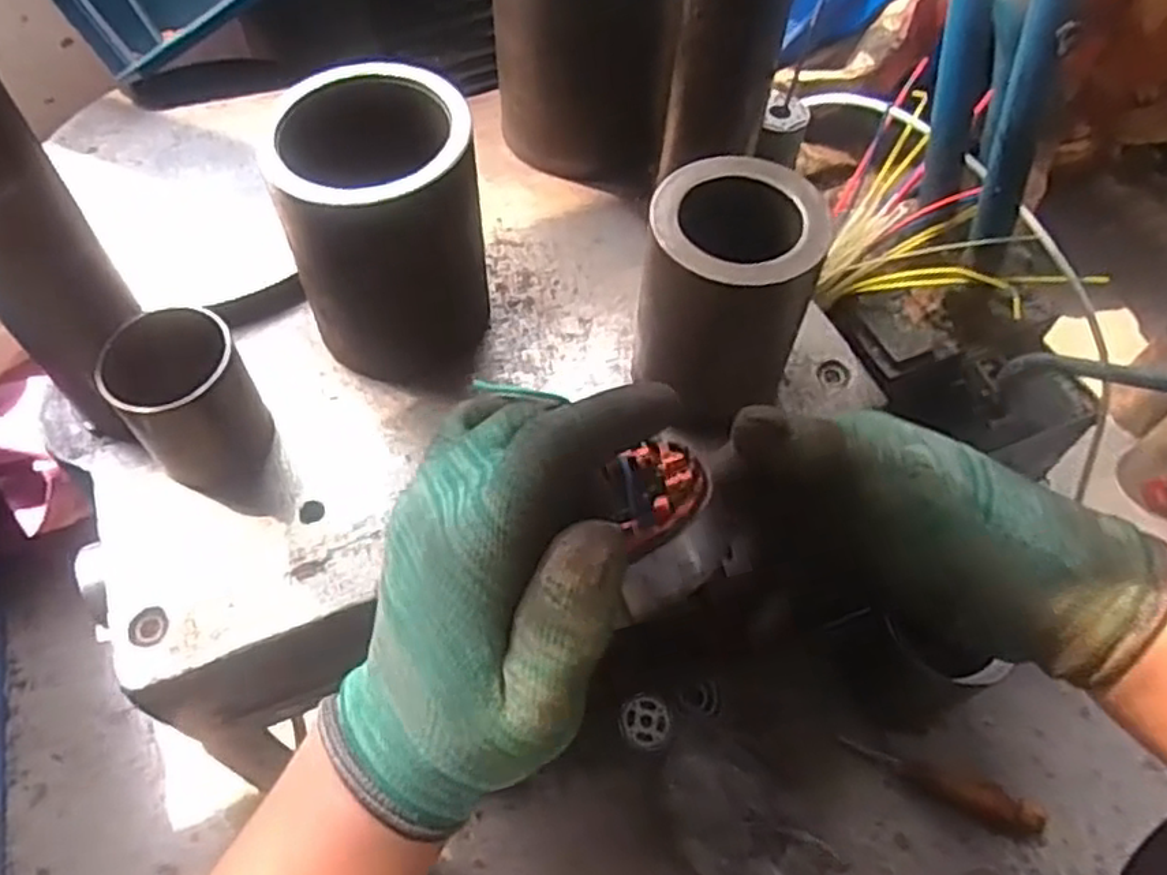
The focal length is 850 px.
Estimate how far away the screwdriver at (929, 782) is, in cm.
78.5
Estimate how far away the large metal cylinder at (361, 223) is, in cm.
50.1
